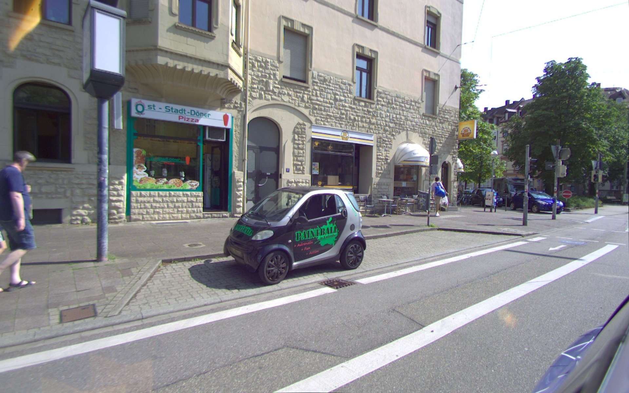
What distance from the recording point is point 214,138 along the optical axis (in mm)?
10902

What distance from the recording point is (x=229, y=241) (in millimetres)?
5917

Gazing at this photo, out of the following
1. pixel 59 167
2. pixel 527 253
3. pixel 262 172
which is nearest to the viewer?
pixel 527 253

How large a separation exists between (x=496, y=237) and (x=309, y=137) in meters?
7.52

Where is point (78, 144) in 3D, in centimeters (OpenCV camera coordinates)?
(-626, -126, 878)

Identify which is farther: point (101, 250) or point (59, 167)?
point (59, 167)

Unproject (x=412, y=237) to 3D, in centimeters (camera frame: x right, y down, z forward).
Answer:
(307, 131, 978)

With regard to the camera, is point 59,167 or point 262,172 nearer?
point 59,167

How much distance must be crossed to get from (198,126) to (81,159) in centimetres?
332

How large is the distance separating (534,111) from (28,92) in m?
38.0

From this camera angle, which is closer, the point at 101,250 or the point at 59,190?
the point at 101,250

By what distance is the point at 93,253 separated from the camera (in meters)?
5.88

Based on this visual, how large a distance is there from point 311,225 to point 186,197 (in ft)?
20.0

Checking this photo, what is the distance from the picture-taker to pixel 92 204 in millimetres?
9019

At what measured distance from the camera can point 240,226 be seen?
5.81 metres

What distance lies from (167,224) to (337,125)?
797cm

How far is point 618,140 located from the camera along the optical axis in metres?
33.2

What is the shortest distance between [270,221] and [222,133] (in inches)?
260

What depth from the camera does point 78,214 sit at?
8673 millimetres

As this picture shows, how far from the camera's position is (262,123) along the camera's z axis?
12209 millimetres

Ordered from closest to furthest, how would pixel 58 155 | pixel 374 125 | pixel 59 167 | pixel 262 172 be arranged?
pixel 59 167, pixel 58 155, pixel 262 172, pixel 374 125

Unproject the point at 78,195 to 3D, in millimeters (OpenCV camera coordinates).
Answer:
(-6212, 71, 8717)

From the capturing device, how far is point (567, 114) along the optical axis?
28.5m
